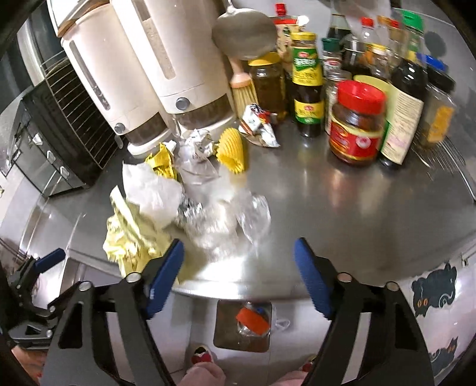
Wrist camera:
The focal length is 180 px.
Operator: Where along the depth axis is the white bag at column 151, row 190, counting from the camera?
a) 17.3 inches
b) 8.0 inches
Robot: b) 8.0 inches
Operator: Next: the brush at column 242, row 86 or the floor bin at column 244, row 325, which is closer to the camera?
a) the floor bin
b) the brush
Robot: b) the brush
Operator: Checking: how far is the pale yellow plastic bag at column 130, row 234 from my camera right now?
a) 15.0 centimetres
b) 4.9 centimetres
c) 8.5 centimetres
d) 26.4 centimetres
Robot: a) 15.0 centimetres
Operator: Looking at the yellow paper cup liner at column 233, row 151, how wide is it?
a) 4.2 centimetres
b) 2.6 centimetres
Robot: a) 4.2 centimetres
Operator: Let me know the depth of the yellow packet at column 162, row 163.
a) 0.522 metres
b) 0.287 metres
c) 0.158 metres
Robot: b) 0.287 metres
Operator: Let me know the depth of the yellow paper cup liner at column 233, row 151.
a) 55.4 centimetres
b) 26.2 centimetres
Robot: b) 26.2 centimetres
